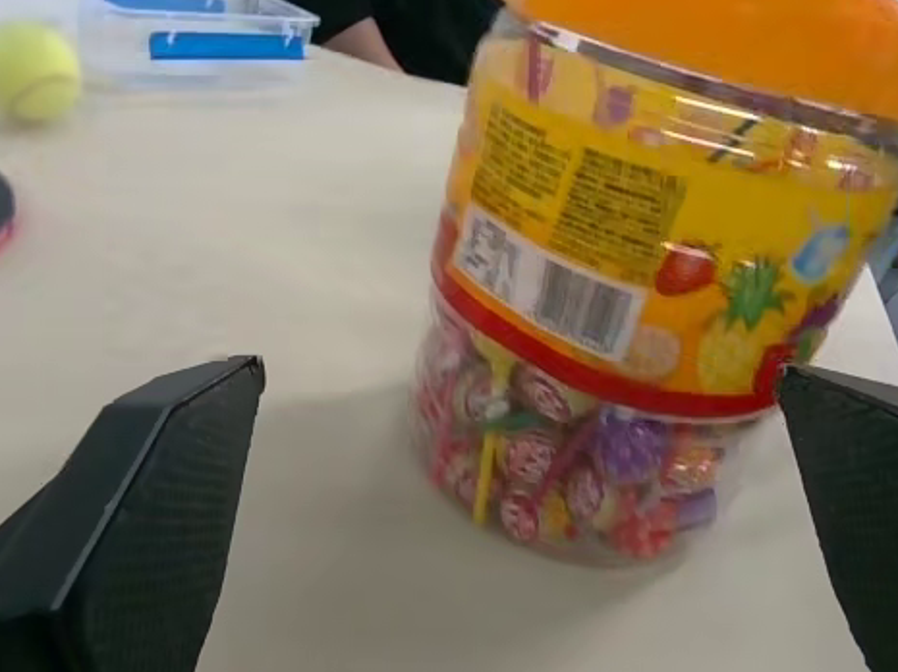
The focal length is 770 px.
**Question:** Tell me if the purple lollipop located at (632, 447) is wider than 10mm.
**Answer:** Yes

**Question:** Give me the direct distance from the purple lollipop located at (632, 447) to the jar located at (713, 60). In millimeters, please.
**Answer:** ~102mm

